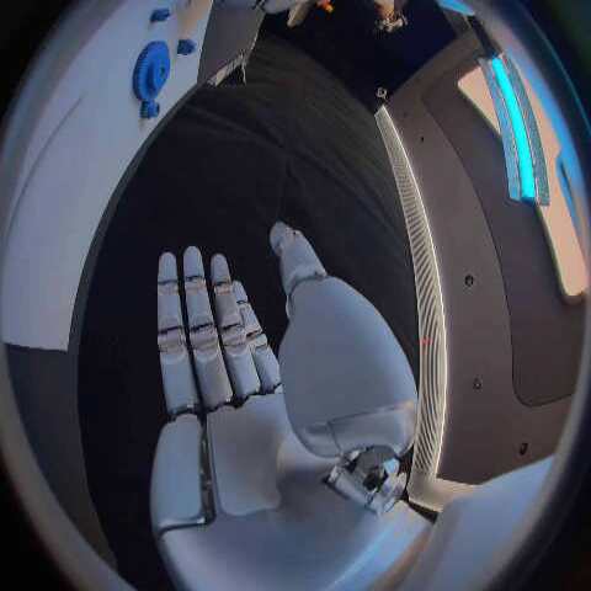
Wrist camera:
the spot at pixel (384, 152) distance from lens: 1.50 m.
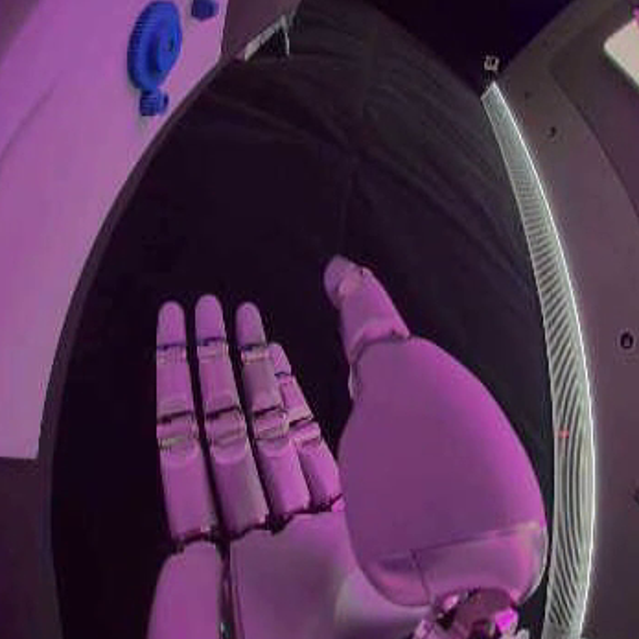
the spot at pixel (557, 231) distance from lens: 1.05 m.
